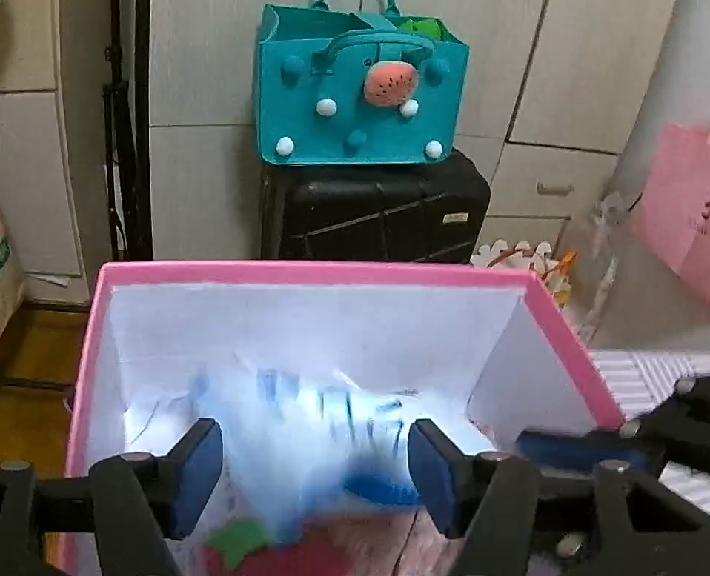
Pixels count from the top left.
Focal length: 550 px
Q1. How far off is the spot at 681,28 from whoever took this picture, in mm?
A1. 970 millimeters

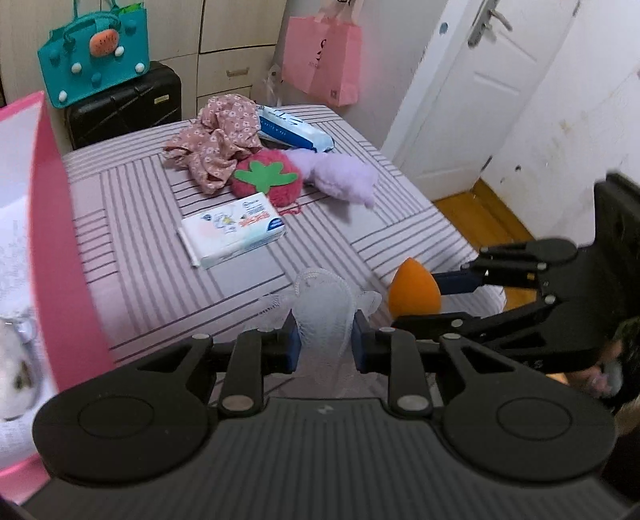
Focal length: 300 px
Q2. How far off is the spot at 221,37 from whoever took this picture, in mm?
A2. 842 millimeters

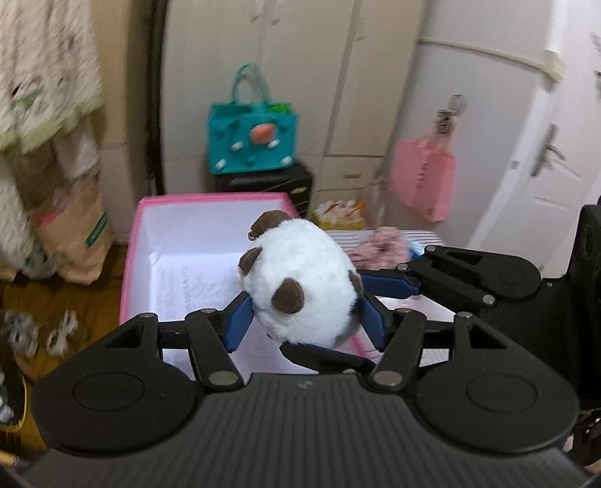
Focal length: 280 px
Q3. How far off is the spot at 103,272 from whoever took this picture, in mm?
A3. 1092 millimeters

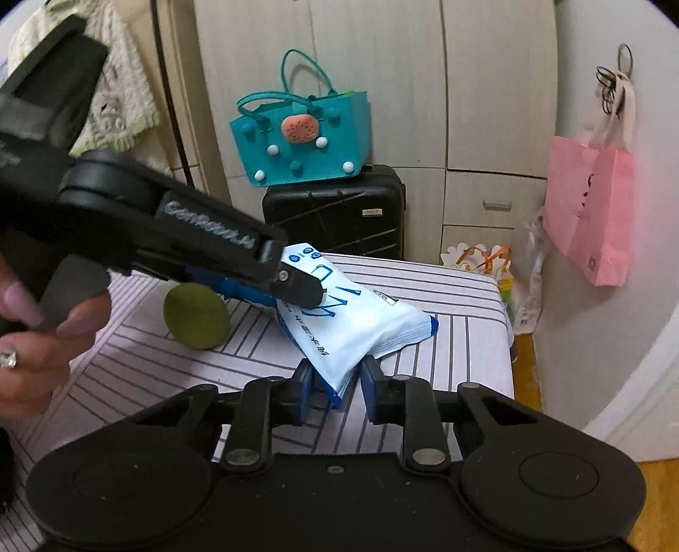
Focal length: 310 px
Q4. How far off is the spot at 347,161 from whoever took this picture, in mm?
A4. 701 millimeters

